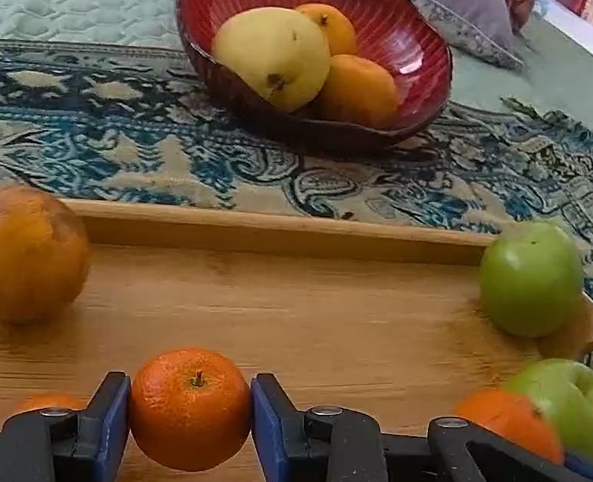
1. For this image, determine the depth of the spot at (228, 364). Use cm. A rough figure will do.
14 centimetres
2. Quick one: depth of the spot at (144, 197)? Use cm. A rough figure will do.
28 centimetres
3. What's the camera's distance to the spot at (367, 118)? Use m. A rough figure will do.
0.39 metres
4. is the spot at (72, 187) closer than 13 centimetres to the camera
no
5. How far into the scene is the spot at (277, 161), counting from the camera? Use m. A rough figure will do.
0.35 metres
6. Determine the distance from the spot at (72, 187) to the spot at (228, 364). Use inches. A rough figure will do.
7 inches
